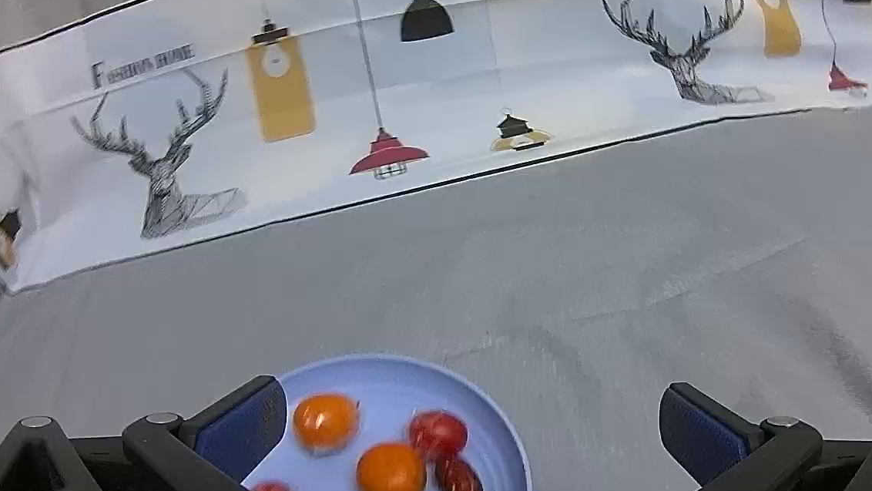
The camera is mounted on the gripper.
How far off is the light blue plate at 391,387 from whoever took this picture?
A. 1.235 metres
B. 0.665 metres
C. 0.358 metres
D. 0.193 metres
C.

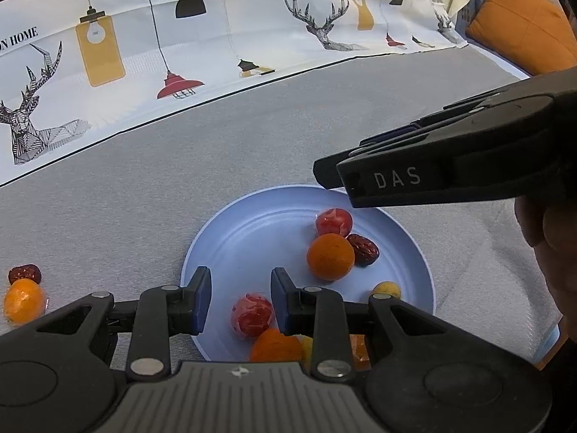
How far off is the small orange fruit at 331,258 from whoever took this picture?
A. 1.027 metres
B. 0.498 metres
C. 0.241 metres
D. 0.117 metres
C.

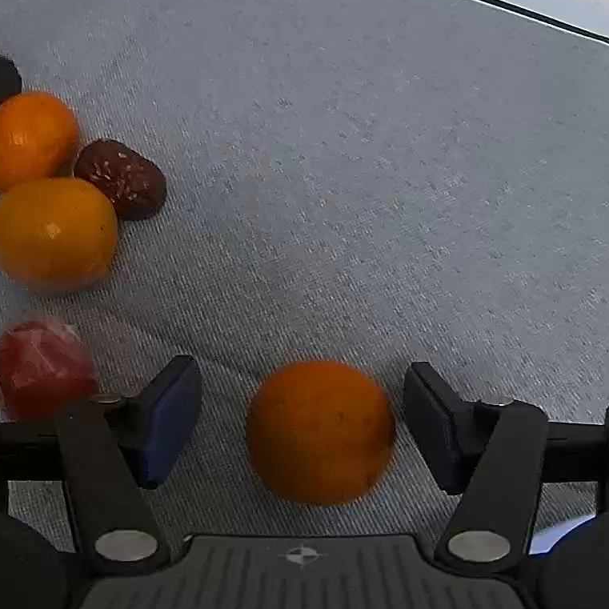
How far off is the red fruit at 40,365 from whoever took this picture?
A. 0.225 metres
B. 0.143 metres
B.

